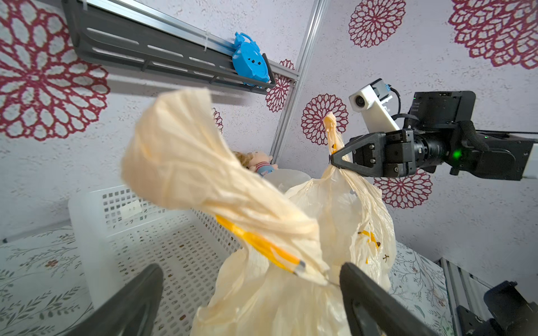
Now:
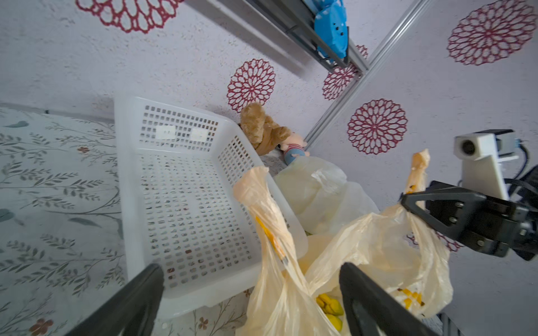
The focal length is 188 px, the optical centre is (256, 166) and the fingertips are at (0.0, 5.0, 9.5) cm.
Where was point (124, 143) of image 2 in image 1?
[87, 239]
